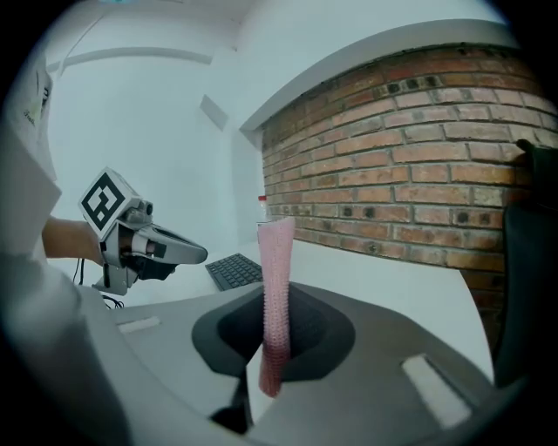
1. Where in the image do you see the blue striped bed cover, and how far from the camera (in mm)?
Not in view
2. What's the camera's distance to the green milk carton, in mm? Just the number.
Not in this picture
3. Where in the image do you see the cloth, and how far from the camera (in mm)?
<275, 278>, 66 mm
